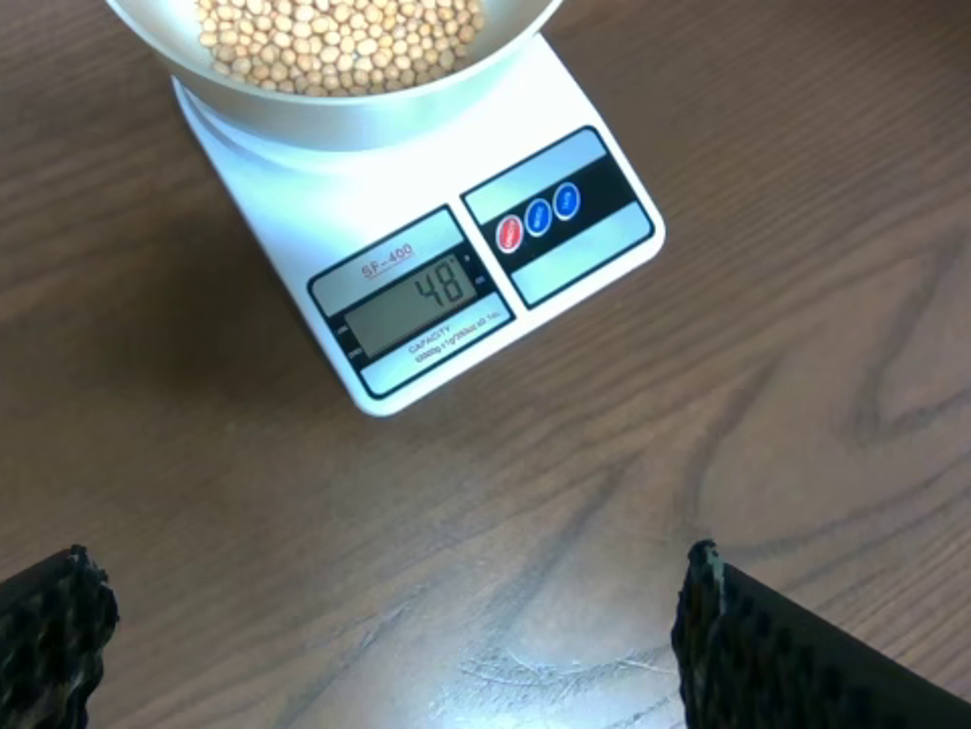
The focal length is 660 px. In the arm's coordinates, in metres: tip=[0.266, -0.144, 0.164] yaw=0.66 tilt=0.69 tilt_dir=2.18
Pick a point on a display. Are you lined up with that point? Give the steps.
Display: at (425, 302)
Going straight down, the gripper lands at: (377, 550)
Gap right in the image ~ 0.018 m
Gap up in the image ~ 0.098 m
Image right, in the arm's axes = (cos(yaw), sin(yaw)) = (cos(0.66), sin(0.66)) = (0.790, 0.613)
Image up, in the arm's axes = (-sin(yaw), cos(yaw)) = (-0.613, 0.790)
Move = gap right * image right + gap up * image up = 0.018 * (0.790, 0.613) + 0.098 * (-0.613, 0.790) = (-0.046, 0.088) m
Target = tip + move = (0.266, -0.144) + (-0.046, 0.088) = (0.220, -0.056) m
Distance to move = sqrt((-0.046)**2 + 0.088**2) = 0.099 m
Lined up (within 0.02 m)? 0.099 >= 0.02, so no
